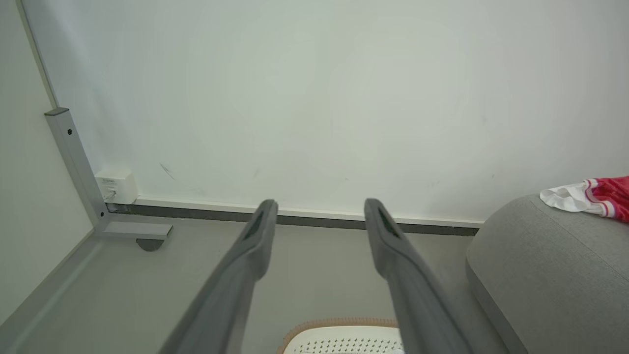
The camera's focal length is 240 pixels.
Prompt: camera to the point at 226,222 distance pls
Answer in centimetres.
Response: about 80.4 centimeters

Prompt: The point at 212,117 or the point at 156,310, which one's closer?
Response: the point at 156,310

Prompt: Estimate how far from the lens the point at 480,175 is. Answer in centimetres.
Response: about 76.9 centimeters

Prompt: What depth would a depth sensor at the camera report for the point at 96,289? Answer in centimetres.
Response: about 55.0 centimeters

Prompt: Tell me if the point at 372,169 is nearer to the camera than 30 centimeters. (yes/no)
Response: no

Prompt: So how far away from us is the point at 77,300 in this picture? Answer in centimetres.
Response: about 52.2 centimeters

